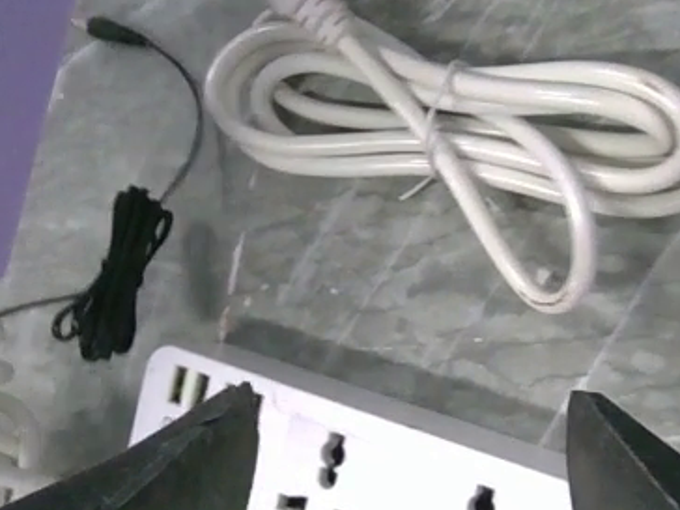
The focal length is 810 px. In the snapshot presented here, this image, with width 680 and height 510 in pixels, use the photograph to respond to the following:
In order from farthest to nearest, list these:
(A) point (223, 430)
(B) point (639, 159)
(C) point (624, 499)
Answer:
(B) point (639, 159) → (A) point (223, 430) → (C) point (624, 499)

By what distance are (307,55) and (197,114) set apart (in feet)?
0.19

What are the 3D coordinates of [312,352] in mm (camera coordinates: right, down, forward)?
(-9, 34, 288)

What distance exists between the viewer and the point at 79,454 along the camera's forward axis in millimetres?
339

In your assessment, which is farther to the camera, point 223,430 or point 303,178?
point 303,178

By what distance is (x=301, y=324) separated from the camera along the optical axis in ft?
0.95

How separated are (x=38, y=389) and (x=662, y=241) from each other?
25.9 centimetres

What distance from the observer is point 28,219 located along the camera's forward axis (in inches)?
14.36

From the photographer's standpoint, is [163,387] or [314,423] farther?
[163,387]

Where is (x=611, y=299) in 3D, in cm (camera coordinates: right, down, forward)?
(8.2, 1.3, 23.6)

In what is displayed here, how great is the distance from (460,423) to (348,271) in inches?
2.63

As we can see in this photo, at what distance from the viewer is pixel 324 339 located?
0.937ft

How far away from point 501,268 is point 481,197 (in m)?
0.02

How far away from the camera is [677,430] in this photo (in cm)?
22.3

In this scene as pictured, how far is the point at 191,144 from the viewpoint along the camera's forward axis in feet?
1.06

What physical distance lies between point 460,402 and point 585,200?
0.259 feet

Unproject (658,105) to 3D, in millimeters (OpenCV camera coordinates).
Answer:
(83, -39, 206)

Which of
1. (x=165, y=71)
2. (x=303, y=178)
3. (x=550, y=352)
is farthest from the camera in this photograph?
(x=165, y=71)

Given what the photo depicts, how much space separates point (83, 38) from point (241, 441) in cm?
26.3

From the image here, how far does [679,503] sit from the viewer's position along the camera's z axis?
0.08 metres

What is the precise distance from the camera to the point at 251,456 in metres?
0.15

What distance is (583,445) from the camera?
12.7 centimetres

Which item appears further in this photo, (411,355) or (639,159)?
(411,355)
